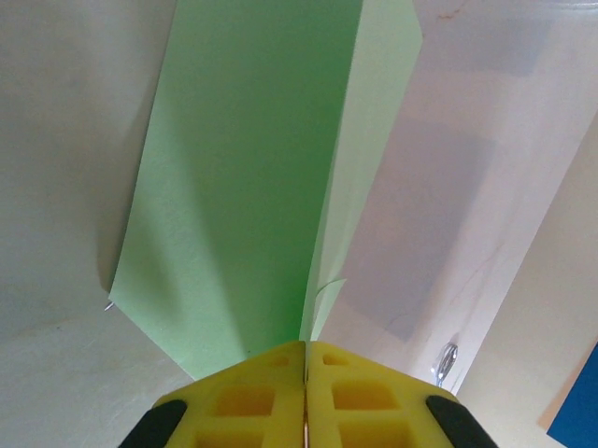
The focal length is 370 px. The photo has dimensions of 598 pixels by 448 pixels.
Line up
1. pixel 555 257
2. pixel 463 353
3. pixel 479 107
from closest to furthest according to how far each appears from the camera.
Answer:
pixel 479 107, pixel 463 353, pixel 555 257

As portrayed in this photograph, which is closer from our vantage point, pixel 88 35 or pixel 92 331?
pixel 88 35

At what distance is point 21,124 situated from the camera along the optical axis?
2.48 inches

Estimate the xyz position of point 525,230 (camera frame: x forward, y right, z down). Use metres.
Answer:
(0.468, 0.290, 0.008)

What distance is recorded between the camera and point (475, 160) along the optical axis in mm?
232

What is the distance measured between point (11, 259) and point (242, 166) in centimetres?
5.4

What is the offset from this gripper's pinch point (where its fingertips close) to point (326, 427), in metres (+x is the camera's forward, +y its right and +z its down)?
(-0.038, 0.003, -0.004)

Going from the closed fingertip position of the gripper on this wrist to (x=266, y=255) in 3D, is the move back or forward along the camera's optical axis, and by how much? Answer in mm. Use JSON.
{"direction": "forward", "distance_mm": 26}

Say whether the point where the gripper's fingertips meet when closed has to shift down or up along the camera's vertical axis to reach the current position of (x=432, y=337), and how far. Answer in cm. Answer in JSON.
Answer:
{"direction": "down", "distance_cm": 6.8}

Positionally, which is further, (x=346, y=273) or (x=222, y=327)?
(x=346, y=273)

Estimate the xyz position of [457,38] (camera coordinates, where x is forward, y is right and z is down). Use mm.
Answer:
(158, 69, -80)

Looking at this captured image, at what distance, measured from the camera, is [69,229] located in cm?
7.5

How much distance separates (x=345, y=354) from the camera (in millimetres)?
81

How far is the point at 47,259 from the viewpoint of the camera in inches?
2.93

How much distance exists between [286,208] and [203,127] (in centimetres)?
4.1

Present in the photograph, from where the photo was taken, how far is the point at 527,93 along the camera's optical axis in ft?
0.848

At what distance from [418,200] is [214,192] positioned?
0.129m

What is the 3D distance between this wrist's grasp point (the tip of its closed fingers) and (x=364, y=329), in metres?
0.124

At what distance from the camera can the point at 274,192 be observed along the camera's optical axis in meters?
0.111

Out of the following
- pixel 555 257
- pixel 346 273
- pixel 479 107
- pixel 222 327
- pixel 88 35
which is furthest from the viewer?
pixel 555 257

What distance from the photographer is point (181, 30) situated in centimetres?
7.5

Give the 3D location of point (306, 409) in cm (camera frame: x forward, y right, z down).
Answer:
(6.1, 0.1, 3.1)

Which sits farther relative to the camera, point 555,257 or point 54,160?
point 555,257

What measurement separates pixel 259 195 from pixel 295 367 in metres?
0.051

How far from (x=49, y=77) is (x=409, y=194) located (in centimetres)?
15.6

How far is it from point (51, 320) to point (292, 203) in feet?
0.234

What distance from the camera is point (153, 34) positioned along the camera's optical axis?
0.072m
